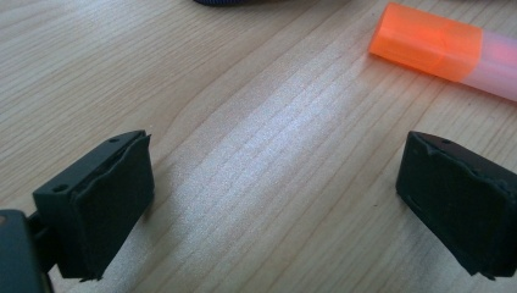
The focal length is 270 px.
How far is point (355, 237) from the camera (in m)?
0.092
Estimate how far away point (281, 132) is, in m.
0.107
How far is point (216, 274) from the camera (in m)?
0.087
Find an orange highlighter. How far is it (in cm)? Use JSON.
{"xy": [440, 45], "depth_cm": 10.7}
